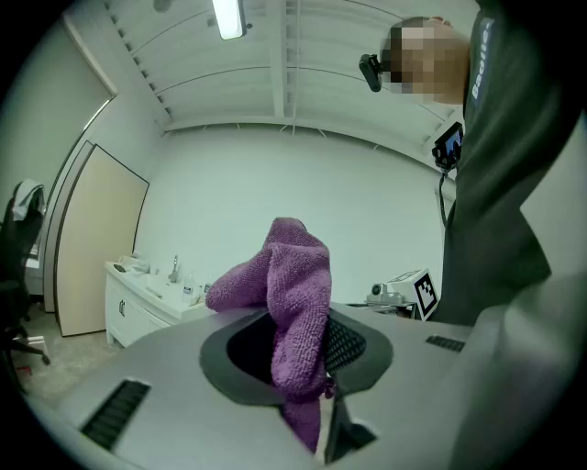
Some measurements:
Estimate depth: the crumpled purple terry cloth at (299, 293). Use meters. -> 0.08 m
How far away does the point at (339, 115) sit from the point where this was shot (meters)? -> 1.30 m
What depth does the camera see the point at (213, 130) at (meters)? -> 1.56 m
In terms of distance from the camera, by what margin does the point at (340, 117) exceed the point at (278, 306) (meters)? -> 1.25 m
